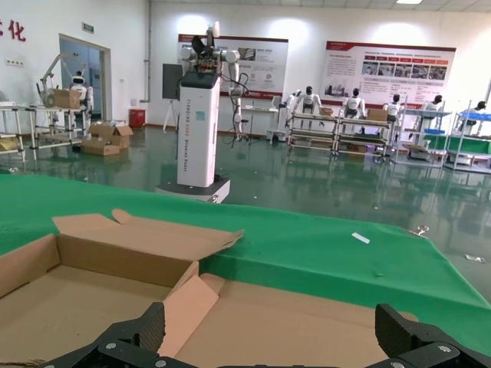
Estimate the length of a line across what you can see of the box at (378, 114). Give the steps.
True size ~ 34.3 cm
Edge pixels: (368, 113), (387, 116)
Size in pixels = sqrt((387 - 368)**2 + (116 - 113)**2) = 19 px
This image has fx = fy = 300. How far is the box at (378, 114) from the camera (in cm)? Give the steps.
Distance from the camera = focal length * true size / size in pixels = 300 * 34.3 / 19 = 541.6 cm
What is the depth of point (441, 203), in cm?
356.7
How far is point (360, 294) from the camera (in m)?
0.47
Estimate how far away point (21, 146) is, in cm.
402.2
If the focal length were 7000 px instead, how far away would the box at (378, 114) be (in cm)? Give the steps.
Distance from the camera = focal length * true size / size in pixels = 7000 * 34.3 / 19 = 12636.8 cm
